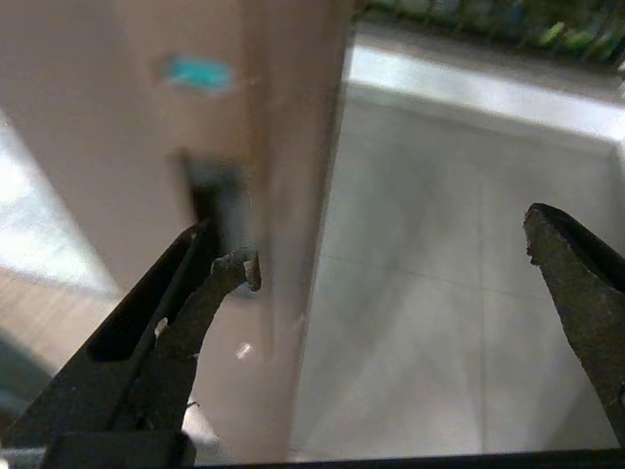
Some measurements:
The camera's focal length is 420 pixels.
[request] Is the surface at x=543, y=136 nearer to the point the photo was taken from than the surface at x=356, y=395?
[reply] No.
[request] Along the viewing direction, how far away is the surface at x=582, y=68?
[reply] Maybe 150 centimetres.
[request] So is the surface at x=415, y=124 further from the camera than 200 centimetres, would you say?
[reply] No.
[request] Given 400 centimetres, is the surface at x=575, y=86 nearer the camera than that?
[reply] Yes.
[request] how far away is the surface at x=415, y=124 from the surface at x=575, y=86
[reply] About 62 centimetres apart.
[request] Estimate the distance from the camera to the surface at x=461, y=352.
[reply] Close to 115 centimetres.
[request] i need the depth for the surface at x=493, y=137
[reply] 153 centimetres.
[request] The surface at x=461, y=352 and the surface at x=582, y=68: distance?
[reply] Straight line: 118 centimetres.
